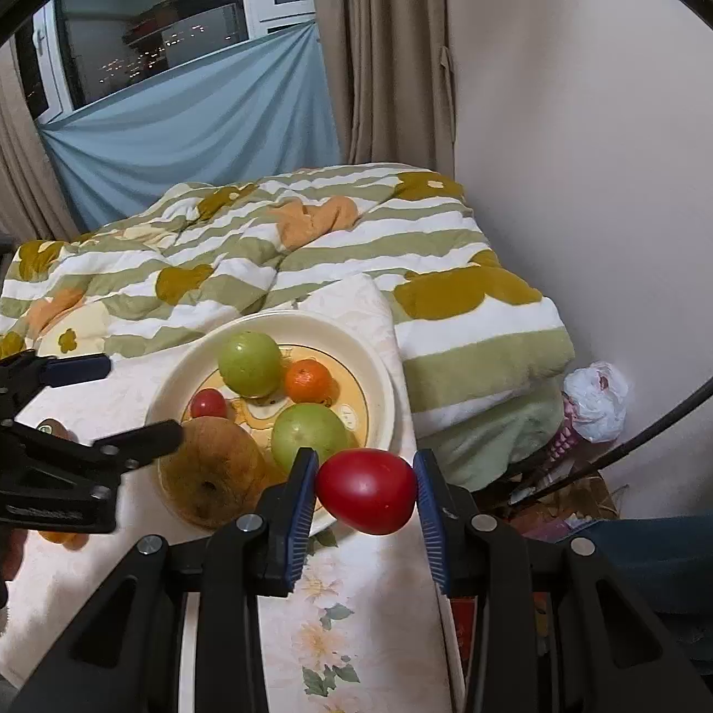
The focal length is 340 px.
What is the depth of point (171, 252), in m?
0.826
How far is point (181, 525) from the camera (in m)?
0.216
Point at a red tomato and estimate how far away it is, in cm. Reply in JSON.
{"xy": [366, 491], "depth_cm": 10.0}
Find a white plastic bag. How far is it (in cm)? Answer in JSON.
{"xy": [595, 401], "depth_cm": 52.7}
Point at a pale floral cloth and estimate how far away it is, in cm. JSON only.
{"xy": [341, 615], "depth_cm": 17.5}
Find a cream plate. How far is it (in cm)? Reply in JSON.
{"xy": [379, 384], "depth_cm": 24.2}
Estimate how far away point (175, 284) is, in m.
0.644
